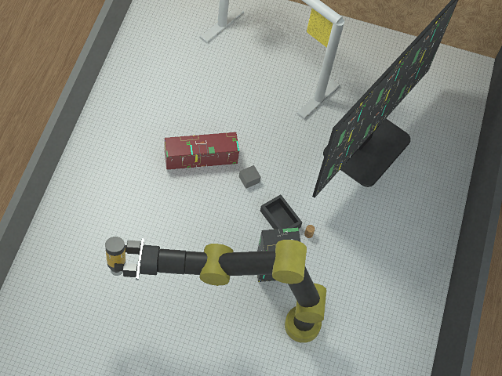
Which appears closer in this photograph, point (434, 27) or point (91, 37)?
point (434, 27)

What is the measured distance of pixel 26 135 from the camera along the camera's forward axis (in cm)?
342.4

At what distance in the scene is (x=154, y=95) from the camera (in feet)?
8.936

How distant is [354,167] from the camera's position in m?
2.657

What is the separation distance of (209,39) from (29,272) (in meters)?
0.866

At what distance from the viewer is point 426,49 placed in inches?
99.28

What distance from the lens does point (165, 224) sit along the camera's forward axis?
2534 mm

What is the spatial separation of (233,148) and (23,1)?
1522 millimetres

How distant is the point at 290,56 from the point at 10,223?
0.975 meters

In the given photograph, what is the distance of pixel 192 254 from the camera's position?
7.217ft

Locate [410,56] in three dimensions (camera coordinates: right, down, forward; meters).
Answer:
(0.396, -0.328, 2.405)

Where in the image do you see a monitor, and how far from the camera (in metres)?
(367, 121), 2.466 metres

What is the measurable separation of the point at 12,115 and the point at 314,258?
4.745 ft

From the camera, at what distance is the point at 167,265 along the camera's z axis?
7.176 feet

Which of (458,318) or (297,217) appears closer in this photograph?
(458,318)

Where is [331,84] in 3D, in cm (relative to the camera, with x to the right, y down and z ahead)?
(23.0, -29.6, 278.0)

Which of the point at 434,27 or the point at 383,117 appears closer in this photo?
the point at 434,27

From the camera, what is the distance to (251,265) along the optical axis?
84.04 inches

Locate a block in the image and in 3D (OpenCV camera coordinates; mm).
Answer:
[249, 176], at (-3, -30, 2589)
